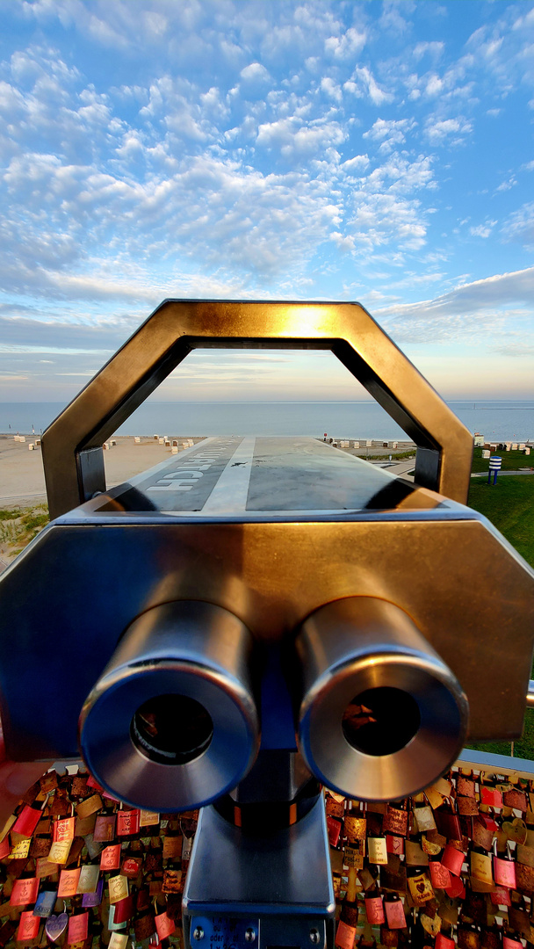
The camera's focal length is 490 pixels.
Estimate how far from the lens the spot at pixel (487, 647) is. 22.2 cm
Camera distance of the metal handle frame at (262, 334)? 27.3 cm
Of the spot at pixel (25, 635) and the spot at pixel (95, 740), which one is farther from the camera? the spot at pixel (25, 635)
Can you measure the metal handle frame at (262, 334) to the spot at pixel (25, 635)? 19.0 cm
